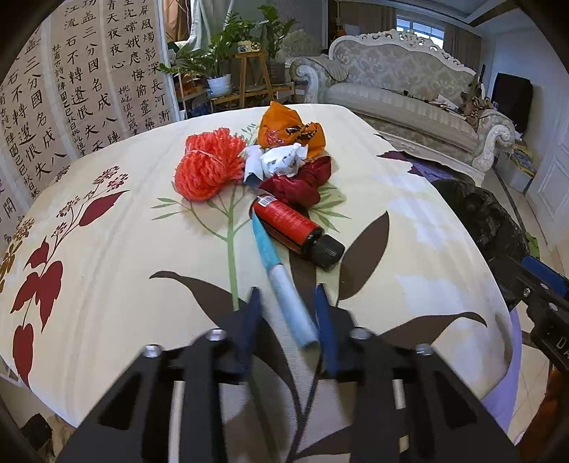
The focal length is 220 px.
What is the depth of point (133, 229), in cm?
16.9
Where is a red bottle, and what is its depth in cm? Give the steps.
Position in the image: (287, 225)
Edges: (286, 246), (305, 217)
Apparent span = √((305 − 286)² + (246 − 217)²) = 35 px
Real span ≈ 2.3 cm
Distance = focal length × real span / apparent span = 220 × 2.3 / 35 = 14.5 cm
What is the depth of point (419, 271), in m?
0.13
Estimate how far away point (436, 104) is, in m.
1.22
